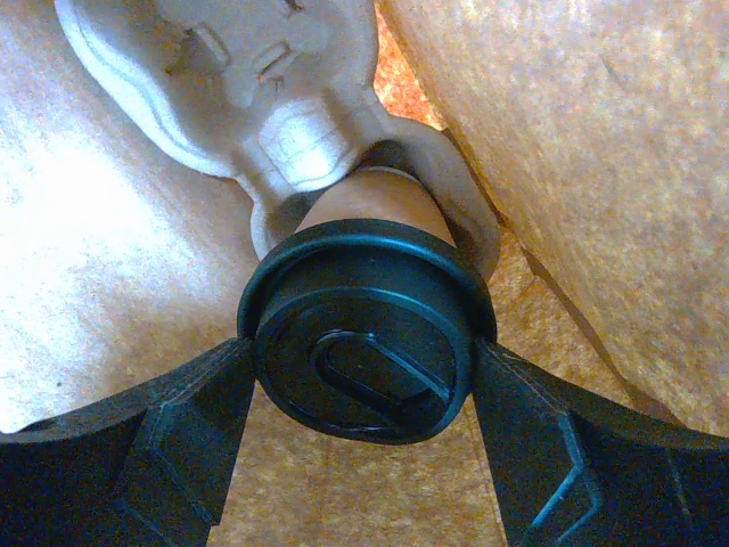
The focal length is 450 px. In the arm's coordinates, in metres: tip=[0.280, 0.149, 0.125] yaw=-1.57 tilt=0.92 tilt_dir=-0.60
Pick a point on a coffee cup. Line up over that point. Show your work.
Coffee cup: at (362, 331)
Where the gripper would land: (353, 328)
Error right in the image: about -0.011 m
Error up in the image: about 0.006 m
Image right, in the arm's axes = (cos(yaw), sin(yaw)) = (cos(-1.57), sin(-1.57)) = (0.001, -1.000)
Image up, in the arm's axes = (-sin(yaw), cos(yaw)) = (1.000, 0.001)
Move = error right * image right + error up * image up = -0.011 * (0.001, -1.000) + 0.006 * (1.000, 0.001) = (0.006, 0.011) m
Target = tip + move = (0.280, 0.149) + (0.006, 0.011) = (0.286, 0.160) m
Length of the move = sqrt(0.006^2 + 0.011^2) = 0.013 m
Already lined up (within 0.02 m)? 0.013 < 0.02, so yes
